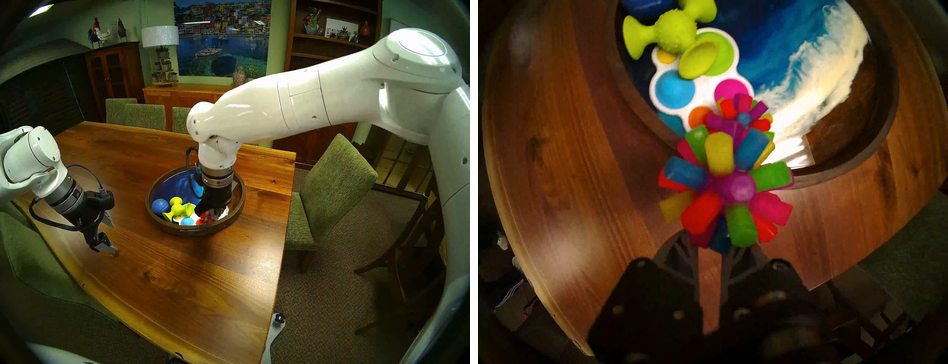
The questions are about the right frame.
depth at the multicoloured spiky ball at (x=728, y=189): 90 mm
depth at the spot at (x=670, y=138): 184 mm
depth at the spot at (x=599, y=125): 224 mm
